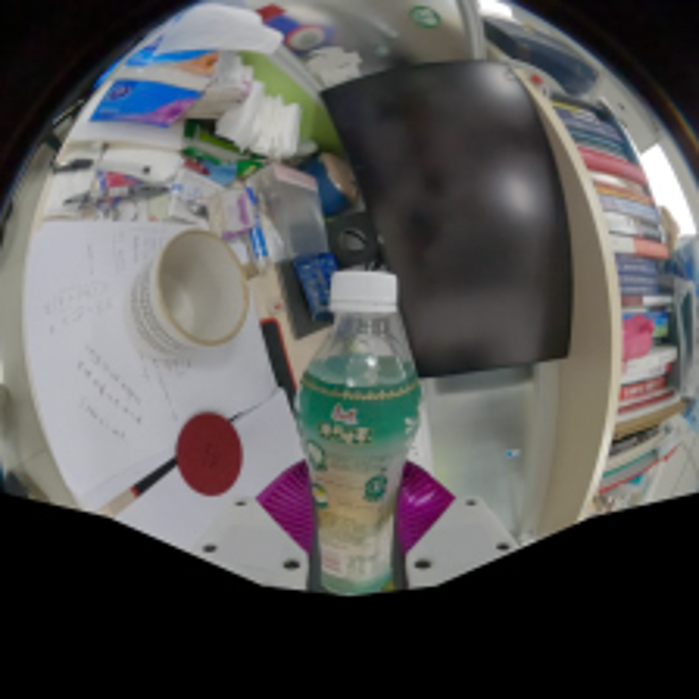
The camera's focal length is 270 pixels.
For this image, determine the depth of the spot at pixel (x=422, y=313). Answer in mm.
456mm.
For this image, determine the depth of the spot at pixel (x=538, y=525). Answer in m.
0.536m.
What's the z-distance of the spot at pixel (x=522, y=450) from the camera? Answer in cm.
54.9cm.
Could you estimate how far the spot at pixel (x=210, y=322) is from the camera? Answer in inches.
8.5in.
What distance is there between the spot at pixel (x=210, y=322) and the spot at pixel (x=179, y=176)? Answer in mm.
179mm.
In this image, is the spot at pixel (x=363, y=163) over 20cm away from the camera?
Yes.
